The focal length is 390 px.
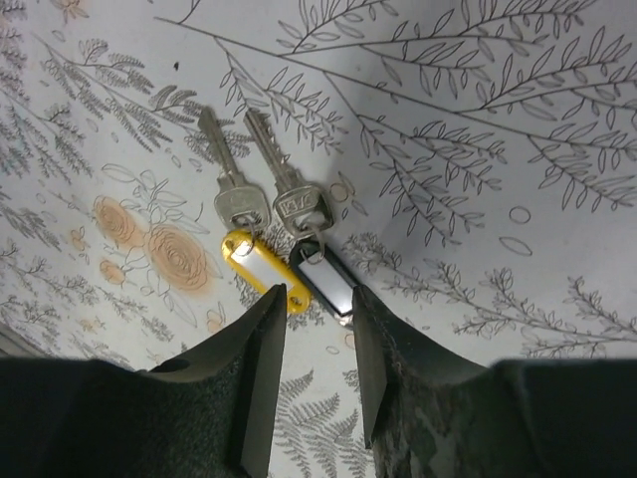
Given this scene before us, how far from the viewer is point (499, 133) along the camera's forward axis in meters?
0.117

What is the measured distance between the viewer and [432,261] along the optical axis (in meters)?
0.145

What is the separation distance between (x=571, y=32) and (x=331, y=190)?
3.33 inches

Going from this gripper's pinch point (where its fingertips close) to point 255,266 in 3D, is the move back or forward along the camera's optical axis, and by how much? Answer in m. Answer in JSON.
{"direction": "forward", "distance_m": 0.025}

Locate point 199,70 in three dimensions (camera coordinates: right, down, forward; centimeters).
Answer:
(-4.6, -6.5, 14.5)

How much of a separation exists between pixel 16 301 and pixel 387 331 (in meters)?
0.319

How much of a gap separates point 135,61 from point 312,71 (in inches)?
3.01

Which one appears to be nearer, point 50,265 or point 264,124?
point 264,124

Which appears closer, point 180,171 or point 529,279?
point 529,279

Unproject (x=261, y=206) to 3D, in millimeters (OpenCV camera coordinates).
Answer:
(-25, -15, 162)

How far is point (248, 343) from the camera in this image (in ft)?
0.291

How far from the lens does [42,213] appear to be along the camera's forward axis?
22.7cm

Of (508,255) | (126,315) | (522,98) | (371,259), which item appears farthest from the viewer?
(126,315)

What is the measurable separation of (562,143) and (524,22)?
1.38 inches

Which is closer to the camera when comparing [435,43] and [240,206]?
[435,43]

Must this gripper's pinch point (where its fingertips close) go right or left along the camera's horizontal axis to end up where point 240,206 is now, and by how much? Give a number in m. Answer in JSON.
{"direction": "left", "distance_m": 0.034}

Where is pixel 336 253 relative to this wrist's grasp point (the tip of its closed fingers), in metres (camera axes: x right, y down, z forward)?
(0.007, -0.015, 0.010)

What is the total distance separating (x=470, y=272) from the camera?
0.462 ft

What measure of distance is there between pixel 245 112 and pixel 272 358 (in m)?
0.092

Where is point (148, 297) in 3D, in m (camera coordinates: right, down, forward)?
(-0.100, 0.031, 0.224)

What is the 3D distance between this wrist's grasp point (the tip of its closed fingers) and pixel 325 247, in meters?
0.020

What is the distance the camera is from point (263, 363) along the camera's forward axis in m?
0.091

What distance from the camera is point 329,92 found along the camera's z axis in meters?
0.130

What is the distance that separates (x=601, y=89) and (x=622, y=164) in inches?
0.88

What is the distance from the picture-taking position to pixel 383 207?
0.142 meters

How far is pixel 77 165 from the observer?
0.643 feet

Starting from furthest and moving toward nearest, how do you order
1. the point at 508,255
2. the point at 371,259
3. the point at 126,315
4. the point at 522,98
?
the point at 126,315, the point at 371,259, the point at 508,255, the point at 522,98
